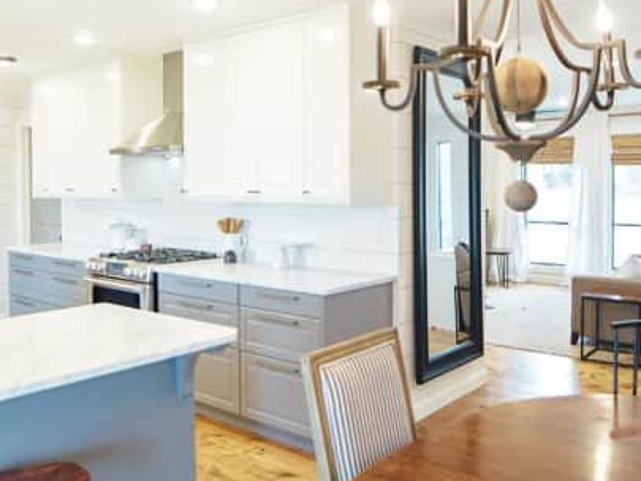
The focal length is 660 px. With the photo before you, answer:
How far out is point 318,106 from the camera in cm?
370

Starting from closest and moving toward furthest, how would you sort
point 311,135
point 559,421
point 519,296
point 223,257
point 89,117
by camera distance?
point 559,421
point 311,135
point 223,257
point 89,117
point 519,296

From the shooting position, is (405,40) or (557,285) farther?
(557,285)

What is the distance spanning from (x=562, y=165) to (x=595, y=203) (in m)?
0.72

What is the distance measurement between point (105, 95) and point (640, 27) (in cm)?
400

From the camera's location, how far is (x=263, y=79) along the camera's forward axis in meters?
3.97

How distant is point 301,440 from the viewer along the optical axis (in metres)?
3.62

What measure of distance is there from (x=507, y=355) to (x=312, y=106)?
2.97m

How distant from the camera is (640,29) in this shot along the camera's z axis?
4.16 metres

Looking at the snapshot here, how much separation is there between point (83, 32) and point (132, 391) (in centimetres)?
287

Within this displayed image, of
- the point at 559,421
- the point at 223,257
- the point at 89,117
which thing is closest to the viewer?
the point at 559,421

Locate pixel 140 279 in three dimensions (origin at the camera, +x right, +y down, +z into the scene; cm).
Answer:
(-115, 23, 428)

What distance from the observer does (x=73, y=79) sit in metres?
5.60

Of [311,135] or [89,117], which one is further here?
[89,117]

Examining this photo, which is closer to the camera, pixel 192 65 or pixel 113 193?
pixel 192 65

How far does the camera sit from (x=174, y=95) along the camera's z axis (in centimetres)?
506

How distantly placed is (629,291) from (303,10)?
343 cm

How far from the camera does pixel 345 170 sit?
360cm

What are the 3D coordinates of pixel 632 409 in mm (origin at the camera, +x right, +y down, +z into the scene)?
(952, 504, 2019)

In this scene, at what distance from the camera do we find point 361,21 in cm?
357

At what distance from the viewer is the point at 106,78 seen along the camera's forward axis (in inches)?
207

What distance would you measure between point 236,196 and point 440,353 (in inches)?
64.3

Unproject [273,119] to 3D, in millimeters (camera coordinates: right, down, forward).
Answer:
(-280, -747, 3937)
